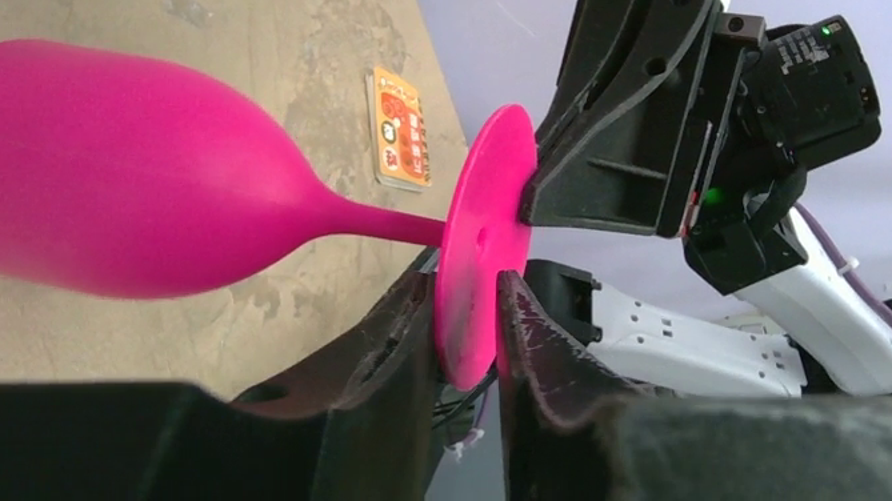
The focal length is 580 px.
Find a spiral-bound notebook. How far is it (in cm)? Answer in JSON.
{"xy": [391, 93], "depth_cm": 54.9}
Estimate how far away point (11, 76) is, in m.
0.157
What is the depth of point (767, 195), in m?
0.334
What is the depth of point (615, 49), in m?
0.222
